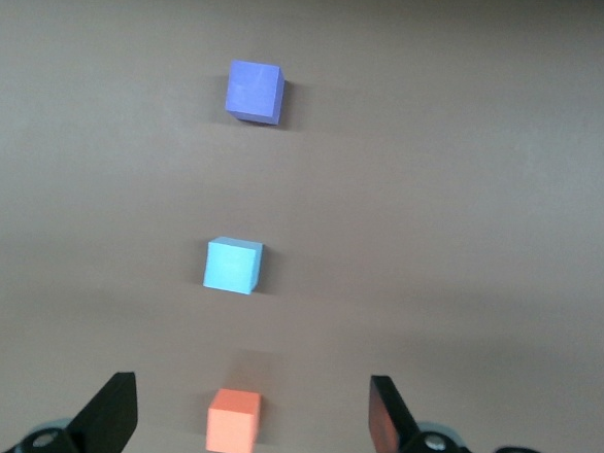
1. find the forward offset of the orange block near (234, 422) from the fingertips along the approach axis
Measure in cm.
About 35.4 centimeters, forward only.
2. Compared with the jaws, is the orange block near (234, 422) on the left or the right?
Left, I think.
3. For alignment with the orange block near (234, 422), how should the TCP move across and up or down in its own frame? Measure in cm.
It's 5.2 centimeters to the left and 23.3 centimeters down.
